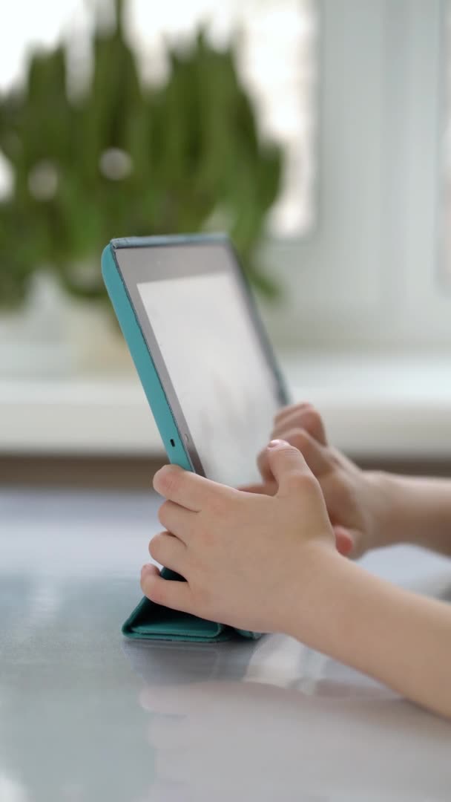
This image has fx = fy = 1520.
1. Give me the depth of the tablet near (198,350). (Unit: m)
about 0.725 m
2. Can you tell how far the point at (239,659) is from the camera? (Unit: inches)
about 26.0 in
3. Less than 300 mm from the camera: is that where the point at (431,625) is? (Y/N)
N
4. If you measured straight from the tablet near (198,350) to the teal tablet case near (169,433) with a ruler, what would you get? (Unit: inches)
about 3.3 in
